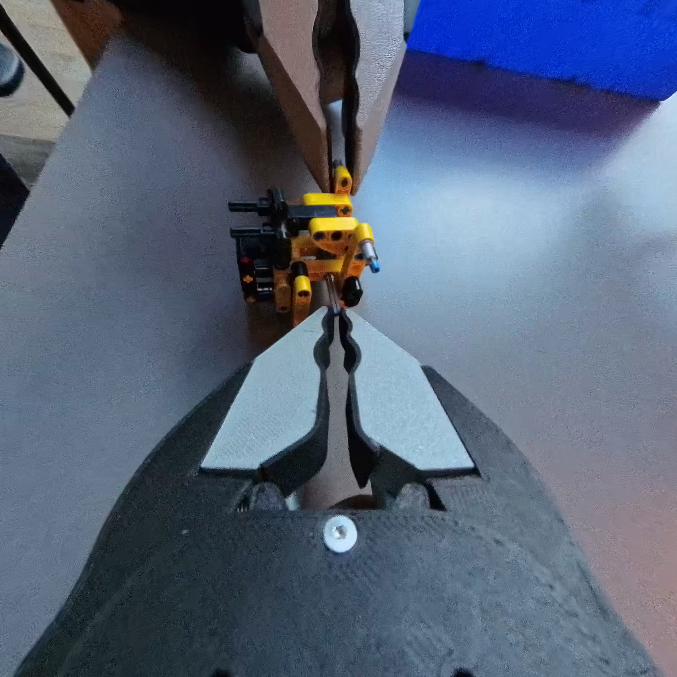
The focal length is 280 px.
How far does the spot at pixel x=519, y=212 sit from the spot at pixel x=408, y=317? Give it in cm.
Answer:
The distance is about 13.1 cm.
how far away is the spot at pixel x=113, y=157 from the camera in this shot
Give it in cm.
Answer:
The spot at pixel x=113, y=157 sits about 19.3 cm away.
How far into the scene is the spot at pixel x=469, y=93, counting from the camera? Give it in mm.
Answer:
254 mm or so.
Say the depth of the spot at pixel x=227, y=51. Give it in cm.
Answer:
About 23.8 cm from the camera.
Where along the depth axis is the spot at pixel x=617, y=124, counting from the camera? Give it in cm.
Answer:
It's roughly 26.2 cm from the lens.
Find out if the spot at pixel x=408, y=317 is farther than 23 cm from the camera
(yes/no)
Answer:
no
